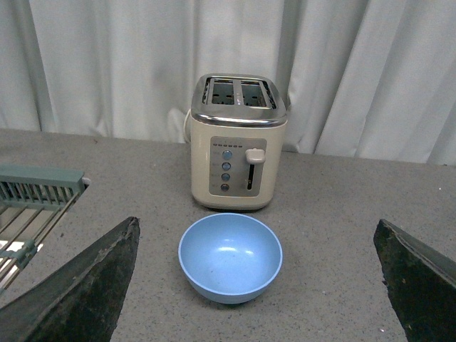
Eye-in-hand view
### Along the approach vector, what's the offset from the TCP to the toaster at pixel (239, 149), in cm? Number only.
31

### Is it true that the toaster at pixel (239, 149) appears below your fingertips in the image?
no

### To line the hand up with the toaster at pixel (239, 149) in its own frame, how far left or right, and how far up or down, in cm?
right: 1; down: 12

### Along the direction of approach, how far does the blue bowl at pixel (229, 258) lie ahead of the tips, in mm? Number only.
227

